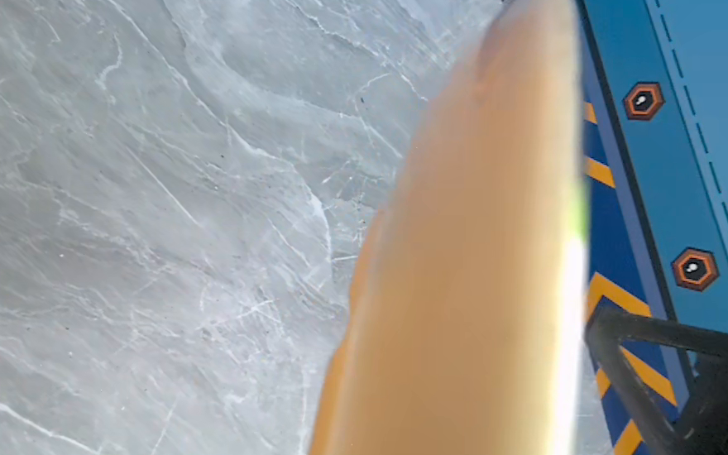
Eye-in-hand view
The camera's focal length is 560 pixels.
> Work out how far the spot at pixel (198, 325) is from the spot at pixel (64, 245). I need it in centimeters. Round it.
9 cm
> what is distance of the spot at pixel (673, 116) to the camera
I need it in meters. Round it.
0.69 m
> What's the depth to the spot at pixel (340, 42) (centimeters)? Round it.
53 cm
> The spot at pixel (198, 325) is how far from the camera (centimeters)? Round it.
35 cm
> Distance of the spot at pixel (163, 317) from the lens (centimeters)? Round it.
33 cm
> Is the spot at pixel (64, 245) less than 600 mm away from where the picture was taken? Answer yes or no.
yes
